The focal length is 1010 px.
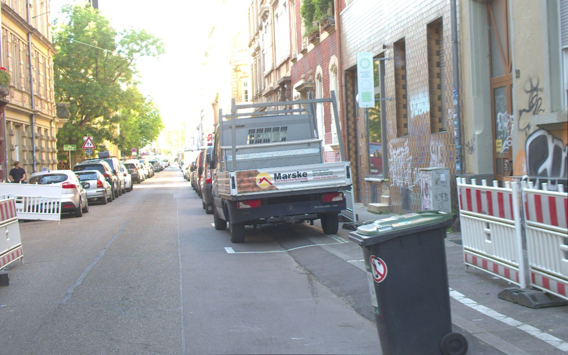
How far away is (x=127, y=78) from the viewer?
73239 mm

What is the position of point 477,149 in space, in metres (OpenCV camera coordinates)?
(3.17, -0.40, 16.45)

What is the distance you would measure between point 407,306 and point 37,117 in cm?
4546

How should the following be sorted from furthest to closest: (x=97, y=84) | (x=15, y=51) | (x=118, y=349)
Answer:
(x=97, y=84)
(x=15, y=51)
(x=118, y=349)

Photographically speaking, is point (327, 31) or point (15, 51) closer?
point (327, 31)

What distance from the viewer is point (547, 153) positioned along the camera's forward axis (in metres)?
13.1

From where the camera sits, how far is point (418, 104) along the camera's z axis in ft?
66.1

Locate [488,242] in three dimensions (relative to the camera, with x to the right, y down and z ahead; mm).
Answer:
(2199, 721, 10785)

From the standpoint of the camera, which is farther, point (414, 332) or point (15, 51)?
point (15, 51)

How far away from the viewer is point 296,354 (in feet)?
25.9

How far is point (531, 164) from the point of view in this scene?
13.8 m

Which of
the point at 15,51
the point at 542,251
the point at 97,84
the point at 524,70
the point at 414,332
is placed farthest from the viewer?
the point at 97,84

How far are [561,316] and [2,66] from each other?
30649mm

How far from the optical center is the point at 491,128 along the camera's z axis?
16.0m

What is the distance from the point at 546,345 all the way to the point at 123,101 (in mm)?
71390

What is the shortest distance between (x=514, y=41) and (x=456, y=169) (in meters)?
2.66

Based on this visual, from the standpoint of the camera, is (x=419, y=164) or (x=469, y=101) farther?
(x=419, y=164)

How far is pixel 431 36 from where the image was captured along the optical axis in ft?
62.3

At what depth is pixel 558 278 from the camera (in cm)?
892

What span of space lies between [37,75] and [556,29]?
4164 cm

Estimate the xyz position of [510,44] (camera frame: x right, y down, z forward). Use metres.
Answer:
(3.46, -1.94, 15.37)

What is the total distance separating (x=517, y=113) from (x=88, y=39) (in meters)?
60.2

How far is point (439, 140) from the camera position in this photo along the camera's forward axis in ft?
61.5
